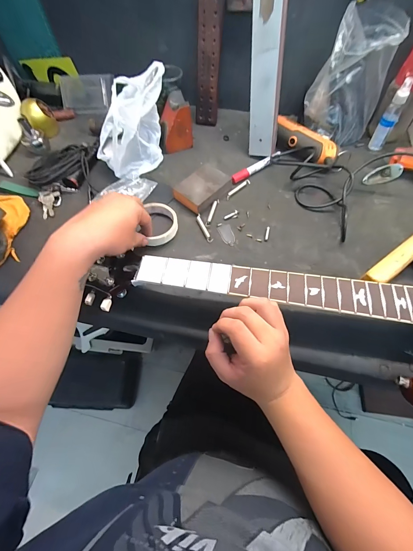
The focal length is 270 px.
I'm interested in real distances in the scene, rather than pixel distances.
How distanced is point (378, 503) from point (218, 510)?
17.2 centimetres

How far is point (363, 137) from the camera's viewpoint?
62.8cm

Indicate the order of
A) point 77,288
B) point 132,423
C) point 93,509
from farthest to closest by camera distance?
point 132,423 > point 77,288 > point 93,509

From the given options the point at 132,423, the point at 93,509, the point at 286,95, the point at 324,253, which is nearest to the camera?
the point at 93,509

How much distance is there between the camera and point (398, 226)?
0.492 m

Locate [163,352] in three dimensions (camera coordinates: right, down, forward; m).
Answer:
(-0.184, 0.331, 1.142)

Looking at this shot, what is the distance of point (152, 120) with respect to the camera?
54.2 centimetres

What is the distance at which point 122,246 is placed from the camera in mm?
379

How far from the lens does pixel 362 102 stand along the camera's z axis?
22.26 inches

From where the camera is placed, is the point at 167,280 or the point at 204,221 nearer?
the point at 167,280

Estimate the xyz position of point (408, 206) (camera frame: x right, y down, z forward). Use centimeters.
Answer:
(38.9, -13.2, 51.2)

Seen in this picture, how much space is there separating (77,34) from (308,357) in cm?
88.3

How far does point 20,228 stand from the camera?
51.0 cm

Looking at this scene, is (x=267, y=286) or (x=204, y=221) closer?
(x=267, y=286)

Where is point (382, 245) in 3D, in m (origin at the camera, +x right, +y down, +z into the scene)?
(0.314, -0.053, 0.474)

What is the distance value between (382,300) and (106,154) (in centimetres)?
57.4

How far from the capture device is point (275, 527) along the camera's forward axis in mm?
287

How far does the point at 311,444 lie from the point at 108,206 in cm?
40.5

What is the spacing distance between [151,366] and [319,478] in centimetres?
89.3

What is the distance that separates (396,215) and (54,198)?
0.669 m

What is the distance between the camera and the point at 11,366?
0.944 feet

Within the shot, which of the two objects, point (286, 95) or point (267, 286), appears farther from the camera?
point (286, 95)

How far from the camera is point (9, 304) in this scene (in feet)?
1.033
